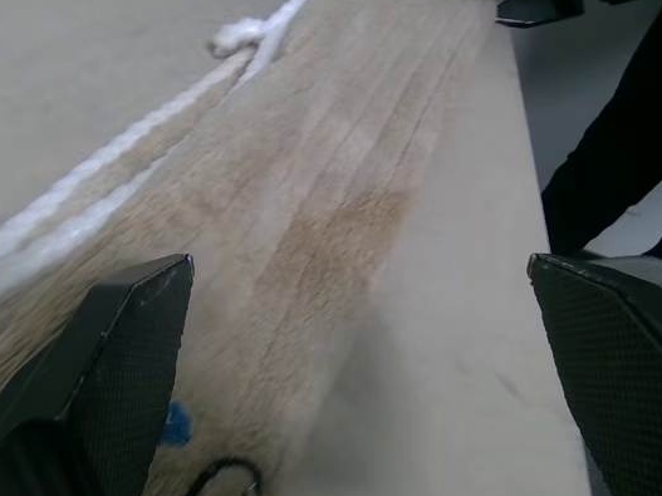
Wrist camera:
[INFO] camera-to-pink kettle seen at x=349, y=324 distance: Not visible
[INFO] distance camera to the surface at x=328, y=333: 0.133 m
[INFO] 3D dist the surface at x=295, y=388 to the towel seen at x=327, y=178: 0.070 m
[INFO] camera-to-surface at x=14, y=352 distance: 0.084 m
